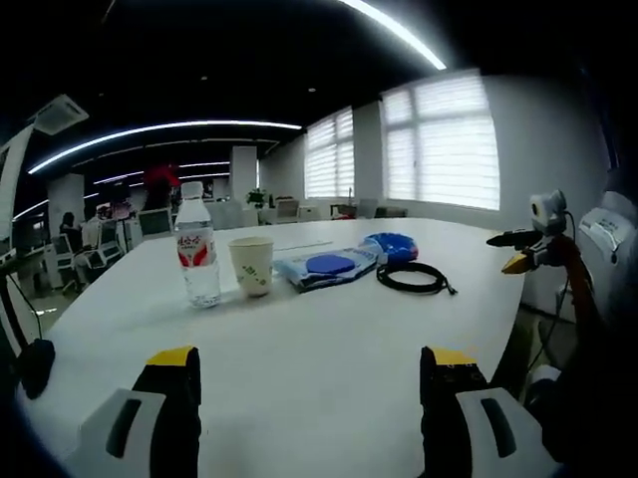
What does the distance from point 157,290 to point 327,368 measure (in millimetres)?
356

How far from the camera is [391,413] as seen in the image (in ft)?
0.39

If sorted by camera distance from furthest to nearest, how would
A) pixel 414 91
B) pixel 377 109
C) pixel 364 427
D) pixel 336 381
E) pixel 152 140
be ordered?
pixel 152 140
pixel 377 109
pixel 414 91
pixel 336 381
pixel 364 427

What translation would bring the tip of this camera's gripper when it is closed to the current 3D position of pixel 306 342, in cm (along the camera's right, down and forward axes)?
(-0.8, 4.8, 9.4)

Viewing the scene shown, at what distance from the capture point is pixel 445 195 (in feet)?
6.80

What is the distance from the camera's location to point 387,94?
94.66 inches

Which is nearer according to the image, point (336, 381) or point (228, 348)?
point (336, 381)

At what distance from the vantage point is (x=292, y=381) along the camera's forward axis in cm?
16.0

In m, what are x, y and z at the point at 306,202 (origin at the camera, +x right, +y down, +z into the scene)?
(-0.214, -1.101, 4.534)

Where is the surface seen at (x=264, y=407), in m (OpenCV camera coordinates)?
(-0.040, 0.121, 0.129)

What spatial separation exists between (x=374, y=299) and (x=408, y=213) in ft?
8.43

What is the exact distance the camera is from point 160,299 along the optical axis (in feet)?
0.95

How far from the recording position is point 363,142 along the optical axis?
3001 millimetres

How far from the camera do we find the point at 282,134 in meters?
4.71

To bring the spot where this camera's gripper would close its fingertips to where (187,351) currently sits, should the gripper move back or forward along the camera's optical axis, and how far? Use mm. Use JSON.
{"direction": "back", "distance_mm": 38}

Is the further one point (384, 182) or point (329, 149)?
point (329, 149)

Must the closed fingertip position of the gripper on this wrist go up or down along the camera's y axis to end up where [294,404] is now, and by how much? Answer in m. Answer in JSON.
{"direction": "down", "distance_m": 0.069}

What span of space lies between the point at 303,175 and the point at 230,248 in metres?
4.67

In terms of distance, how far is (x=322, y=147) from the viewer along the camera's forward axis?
3962mm

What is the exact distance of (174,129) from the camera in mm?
3154

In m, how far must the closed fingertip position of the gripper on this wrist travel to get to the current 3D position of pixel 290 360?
0.09

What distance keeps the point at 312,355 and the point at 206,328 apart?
140 millimetres

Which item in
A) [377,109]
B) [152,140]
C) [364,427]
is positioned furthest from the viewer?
[152,140]

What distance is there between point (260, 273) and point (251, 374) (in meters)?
0.17

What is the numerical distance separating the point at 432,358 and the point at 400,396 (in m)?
0.09

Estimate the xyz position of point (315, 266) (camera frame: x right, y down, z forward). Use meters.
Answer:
(-0.002, 0.027, 0.417)

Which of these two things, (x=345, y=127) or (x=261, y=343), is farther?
(x=345, y=127)
